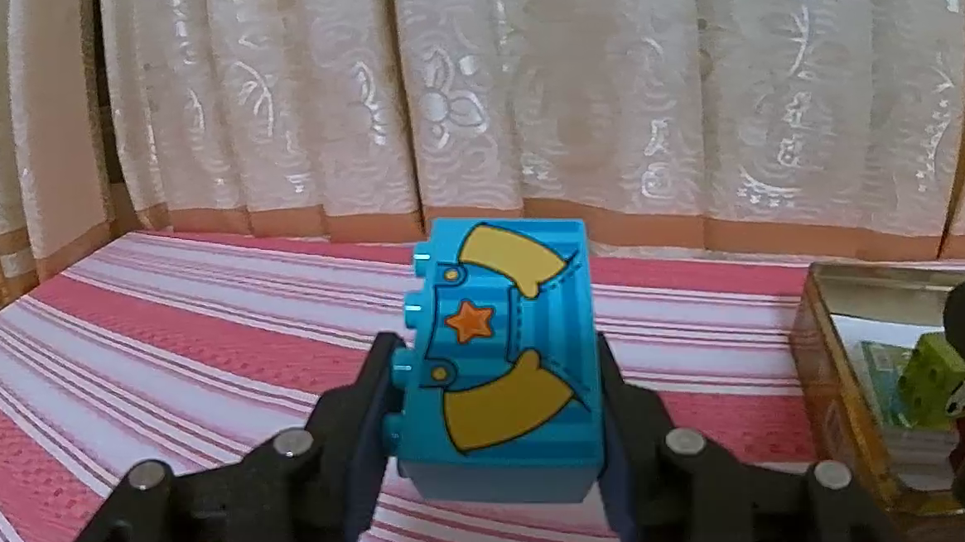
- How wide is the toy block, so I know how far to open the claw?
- It measures about 4.2 centimeters.
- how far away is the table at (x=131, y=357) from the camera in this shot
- Around 28.2 centimeters.
